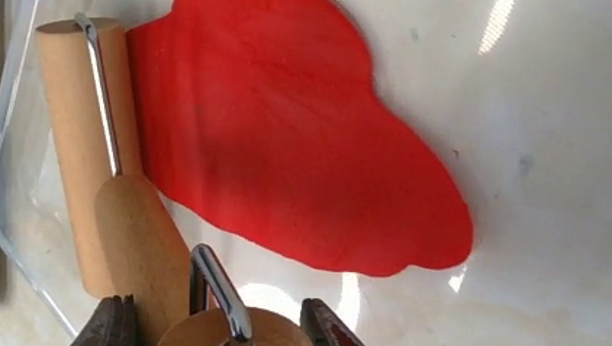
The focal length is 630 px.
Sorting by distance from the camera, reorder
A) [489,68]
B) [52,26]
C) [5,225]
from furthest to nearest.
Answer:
[5,225], [52,26], [489,68]

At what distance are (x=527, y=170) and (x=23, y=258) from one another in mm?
272

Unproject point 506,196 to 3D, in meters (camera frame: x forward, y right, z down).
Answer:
(0.173, 0.053, 0.007)

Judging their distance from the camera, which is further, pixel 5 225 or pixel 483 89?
pixel 5 225

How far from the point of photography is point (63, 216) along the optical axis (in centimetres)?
29.3

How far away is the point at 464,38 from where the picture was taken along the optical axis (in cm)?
16.5

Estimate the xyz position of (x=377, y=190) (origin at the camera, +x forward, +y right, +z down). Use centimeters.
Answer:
(19.0, 2.1, 0.5)

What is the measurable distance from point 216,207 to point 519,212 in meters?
0.11

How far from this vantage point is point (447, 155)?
0.18 meters

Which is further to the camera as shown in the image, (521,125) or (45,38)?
(45,38)

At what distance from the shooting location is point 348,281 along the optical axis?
0.21m

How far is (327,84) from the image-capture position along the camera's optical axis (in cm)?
18.9

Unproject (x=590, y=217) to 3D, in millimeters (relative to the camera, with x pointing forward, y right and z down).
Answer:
(163, 71, 12)

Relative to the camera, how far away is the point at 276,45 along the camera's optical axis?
0.636ft

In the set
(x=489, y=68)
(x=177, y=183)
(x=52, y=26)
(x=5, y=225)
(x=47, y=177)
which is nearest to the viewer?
(x=489, y=68)

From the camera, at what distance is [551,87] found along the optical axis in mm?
158

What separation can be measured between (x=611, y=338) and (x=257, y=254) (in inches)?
4.60

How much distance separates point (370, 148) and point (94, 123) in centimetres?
9.5

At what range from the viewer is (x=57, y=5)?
0.803 feet

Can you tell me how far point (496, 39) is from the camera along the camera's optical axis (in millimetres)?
161

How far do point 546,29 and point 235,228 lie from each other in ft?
0.40

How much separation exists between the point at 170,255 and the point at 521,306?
3.92 inches

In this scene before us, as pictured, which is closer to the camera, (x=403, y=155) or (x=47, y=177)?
(x=403, y=155)
